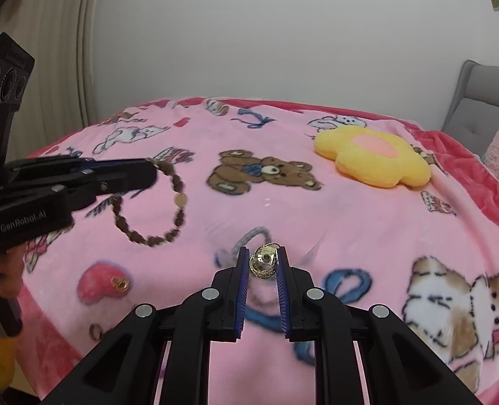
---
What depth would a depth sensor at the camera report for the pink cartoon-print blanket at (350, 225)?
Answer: 11.8 inches
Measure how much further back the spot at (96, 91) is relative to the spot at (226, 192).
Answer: 47.8 inches
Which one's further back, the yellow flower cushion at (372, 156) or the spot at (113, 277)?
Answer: the yellow flower cushion at (372, 156)
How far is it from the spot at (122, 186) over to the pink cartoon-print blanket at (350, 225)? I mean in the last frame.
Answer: 11.7 inches
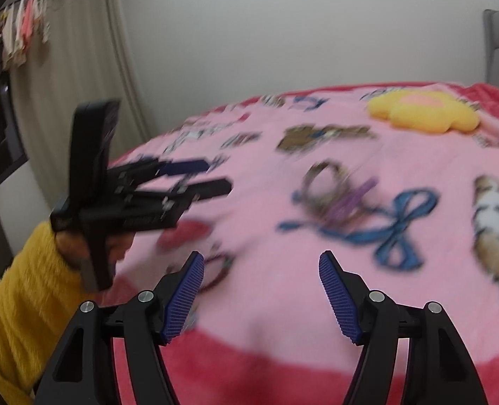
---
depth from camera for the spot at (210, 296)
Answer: 7.6 inches
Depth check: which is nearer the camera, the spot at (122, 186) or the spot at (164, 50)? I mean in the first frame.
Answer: the spot at (122, 186)
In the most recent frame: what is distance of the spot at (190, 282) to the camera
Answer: 3.8 inches
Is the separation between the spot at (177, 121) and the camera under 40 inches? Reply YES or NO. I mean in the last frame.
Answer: NO
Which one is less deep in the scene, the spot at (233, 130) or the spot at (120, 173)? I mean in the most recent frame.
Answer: the spot at (120, 173)
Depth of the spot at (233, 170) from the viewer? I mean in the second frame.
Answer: 16.2 inches
